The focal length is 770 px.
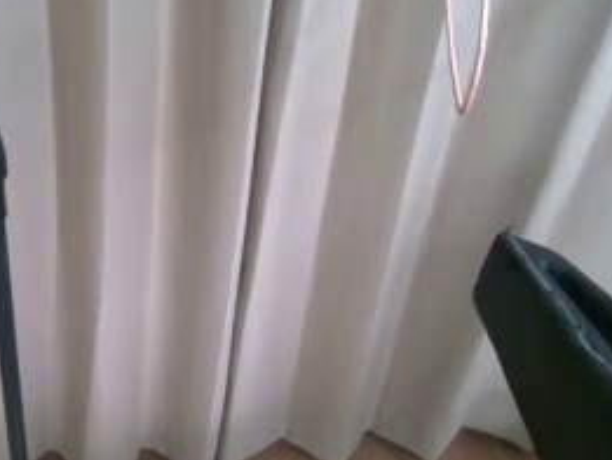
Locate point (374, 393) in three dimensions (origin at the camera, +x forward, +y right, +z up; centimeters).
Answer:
(139.4, 11.6, -29.0)

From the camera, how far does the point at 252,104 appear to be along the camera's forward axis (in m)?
0.94

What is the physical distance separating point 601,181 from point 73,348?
0.82m

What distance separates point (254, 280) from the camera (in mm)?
1109

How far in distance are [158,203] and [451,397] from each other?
65.6 cm

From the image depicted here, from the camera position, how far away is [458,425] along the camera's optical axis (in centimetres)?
145.7

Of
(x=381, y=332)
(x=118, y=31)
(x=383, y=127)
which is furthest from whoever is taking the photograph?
(x=381, y=332)

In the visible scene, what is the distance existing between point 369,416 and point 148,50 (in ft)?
2.73

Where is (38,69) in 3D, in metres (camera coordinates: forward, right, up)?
(0.874, -0.312, 0.191)

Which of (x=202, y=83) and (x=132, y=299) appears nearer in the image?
(x=202, y=83)

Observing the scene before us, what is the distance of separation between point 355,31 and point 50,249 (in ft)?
1.61

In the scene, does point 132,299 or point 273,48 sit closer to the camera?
point 273,48

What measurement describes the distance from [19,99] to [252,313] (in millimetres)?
464

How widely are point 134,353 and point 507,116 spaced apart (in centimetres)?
62.7

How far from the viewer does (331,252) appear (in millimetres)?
1178

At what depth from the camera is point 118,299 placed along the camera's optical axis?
107.9cm

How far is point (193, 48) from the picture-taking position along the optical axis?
913mm

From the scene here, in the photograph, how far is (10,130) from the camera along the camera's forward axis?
90.6 cm

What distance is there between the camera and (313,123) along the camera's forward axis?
1011mm

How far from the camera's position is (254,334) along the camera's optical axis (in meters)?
1.19

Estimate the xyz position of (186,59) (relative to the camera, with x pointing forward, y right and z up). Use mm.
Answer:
(922, -144, 202)

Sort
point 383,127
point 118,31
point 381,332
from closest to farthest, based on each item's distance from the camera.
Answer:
point 118,31 → point 383,127 → point 381,332
